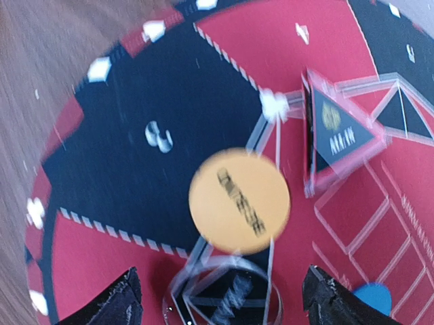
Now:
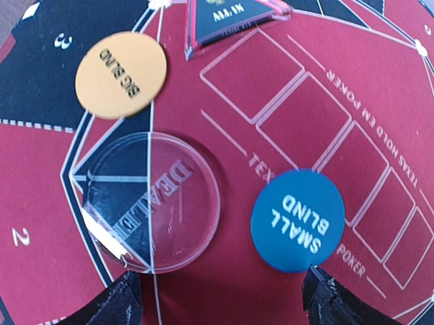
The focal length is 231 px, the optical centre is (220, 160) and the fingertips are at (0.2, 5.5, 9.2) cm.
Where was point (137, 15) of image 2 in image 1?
[251, 121]
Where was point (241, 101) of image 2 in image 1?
[342, 233]
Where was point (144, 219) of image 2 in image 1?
out of view
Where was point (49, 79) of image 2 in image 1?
[148, 188]
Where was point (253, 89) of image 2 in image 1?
[351, 222]
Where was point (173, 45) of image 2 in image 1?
[293, 174]
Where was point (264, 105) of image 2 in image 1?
[356, 236]
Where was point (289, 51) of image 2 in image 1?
[380, 179]
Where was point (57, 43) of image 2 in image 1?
[149, 135]
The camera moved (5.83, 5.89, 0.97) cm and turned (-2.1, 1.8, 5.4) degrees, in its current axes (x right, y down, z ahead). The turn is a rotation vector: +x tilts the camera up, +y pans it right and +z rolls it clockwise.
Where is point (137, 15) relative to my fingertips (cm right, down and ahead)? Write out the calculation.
Same point in image 1: (251, 121)
Lens distortion: too large to triangulate
Depth by eye: about 10.9 cm
Right of the camera: about -4.8 cm
Down from the camera: about -8.4 cm
From the fingertips = (right, down, depth) - fingertips = (-4.8, -8.4, 10.9) - (0.2, 5.5, 9.2) = (-5.0, -13.9, 1.7) cm
If I closed now, would that point be between the fingertips? no
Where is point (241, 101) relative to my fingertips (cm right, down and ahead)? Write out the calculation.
Same point in image 1: (342, 233)
Lens distortion: too large to triangulate
Depth by eye: about 10.7 cm
Right of the camera = (x - centre x) * depth / focal length = (241 - 220) * 10.7 / 231 = 1.0 cm
Down from the camera = (y - centre y) * depth / focal length = (101 - 160) * 10.7 / 231 = -2.7 cm
From the fingertips = (right, down, depth) - fingertips = (1.0, -2.7, 10.7) - (0.2, 5.5, 9.2) = (0.8, -8.2, 1.5) cm
If I closed now, would that point be between the fingertips? no
